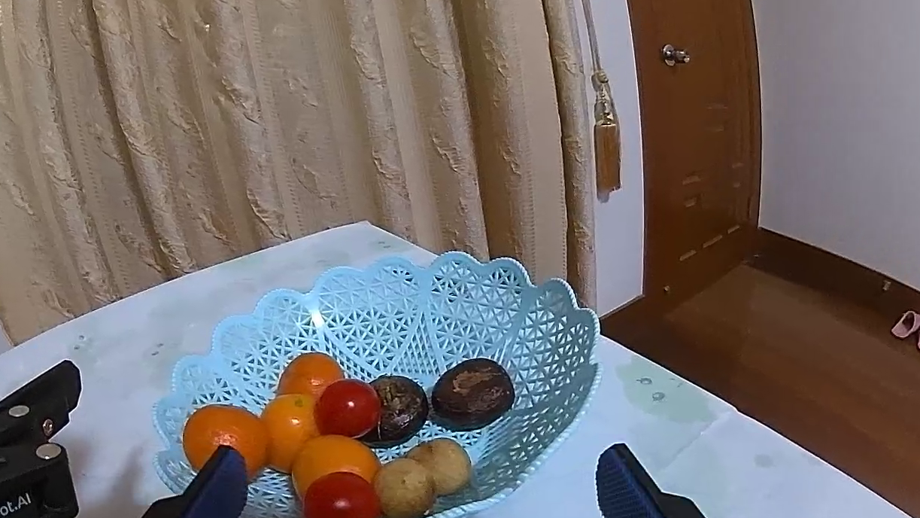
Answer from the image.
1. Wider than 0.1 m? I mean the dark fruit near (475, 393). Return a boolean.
false
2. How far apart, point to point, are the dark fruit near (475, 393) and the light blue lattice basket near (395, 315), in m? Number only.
0.101
